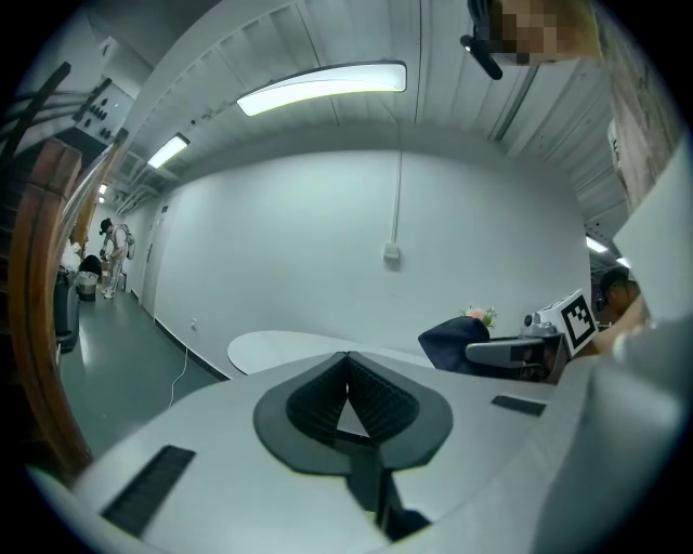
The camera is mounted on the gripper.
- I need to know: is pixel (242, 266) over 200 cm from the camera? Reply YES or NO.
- NO
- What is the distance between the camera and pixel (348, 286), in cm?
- ~101.9 cm
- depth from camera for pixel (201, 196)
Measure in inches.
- ~61.6 in
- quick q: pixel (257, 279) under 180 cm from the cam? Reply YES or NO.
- YES
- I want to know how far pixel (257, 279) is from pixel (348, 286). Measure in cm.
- ~70.9 cm
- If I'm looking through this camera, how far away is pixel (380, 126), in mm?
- ~1175 mm
